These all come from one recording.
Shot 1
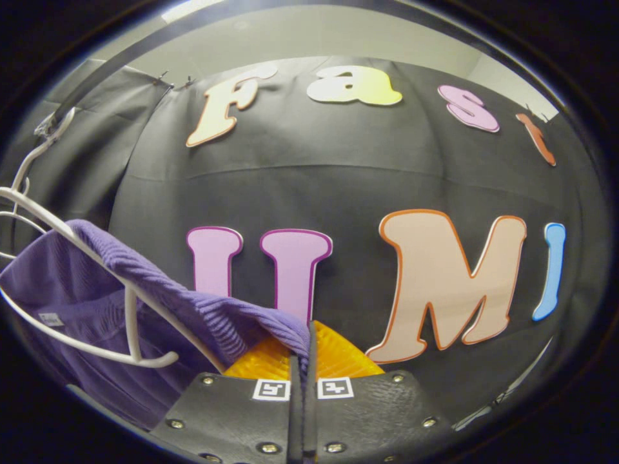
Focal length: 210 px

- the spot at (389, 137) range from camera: 35.6cm
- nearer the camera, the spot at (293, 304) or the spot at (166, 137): the spot at (293, 304)
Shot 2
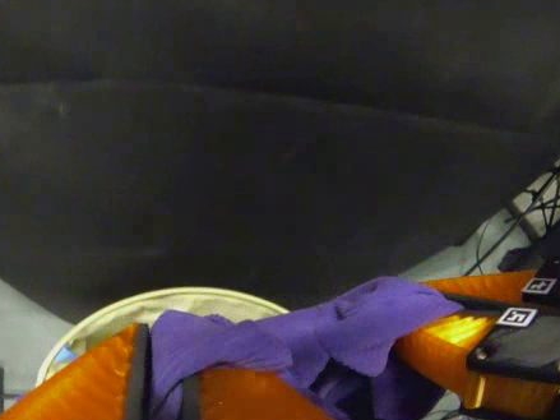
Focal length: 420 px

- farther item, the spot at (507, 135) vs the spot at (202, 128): the spot at (507, 135)
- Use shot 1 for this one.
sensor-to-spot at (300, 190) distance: 36.6cm
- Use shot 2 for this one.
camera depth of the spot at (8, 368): 67.3cm
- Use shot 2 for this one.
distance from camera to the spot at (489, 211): 80.7cm
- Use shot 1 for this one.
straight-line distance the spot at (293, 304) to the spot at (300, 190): 23.1cm
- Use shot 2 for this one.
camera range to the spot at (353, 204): 67.2cm
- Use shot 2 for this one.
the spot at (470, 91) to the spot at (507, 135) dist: 15.5cm
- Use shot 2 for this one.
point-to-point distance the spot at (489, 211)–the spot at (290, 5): 66.0cm
